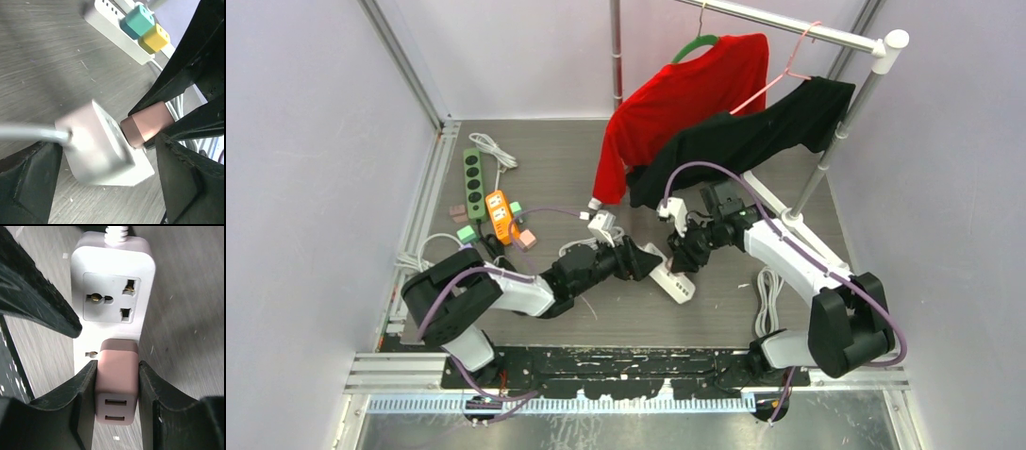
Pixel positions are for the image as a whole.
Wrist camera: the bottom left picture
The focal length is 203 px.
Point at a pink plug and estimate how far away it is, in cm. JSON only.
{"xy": [117, 380], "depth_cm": 11.7}
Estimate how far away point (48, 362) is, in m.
0.27
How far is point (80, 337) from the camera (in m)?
0.15
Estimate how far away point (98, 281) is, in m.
0.12
